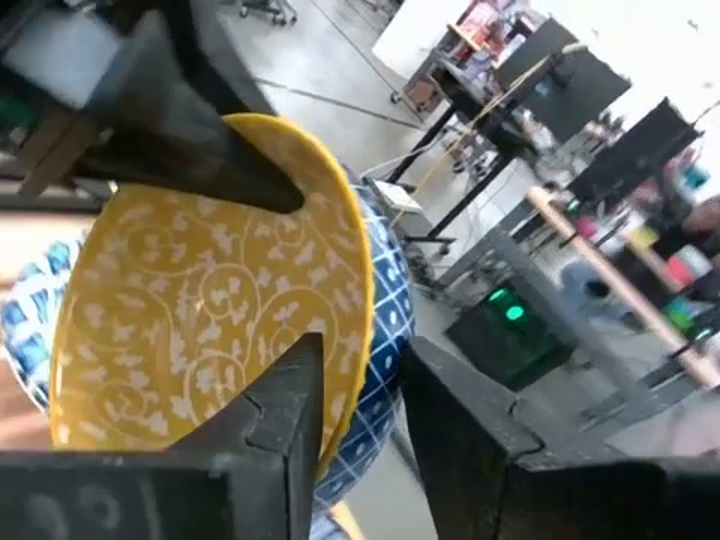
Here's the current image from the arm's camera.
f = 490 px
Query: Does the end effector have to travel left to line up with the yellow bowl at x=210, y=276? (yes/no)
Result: yes
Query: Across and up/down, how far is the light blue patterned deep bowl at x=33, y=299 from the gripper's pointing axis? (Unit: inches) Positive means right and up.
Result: -7.9, -2.9
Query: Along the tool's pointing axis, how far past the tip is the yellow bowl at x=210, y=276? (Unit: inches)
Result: 2.4
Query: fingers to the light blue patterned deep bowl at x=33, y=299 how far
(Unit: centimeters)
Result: 29.2
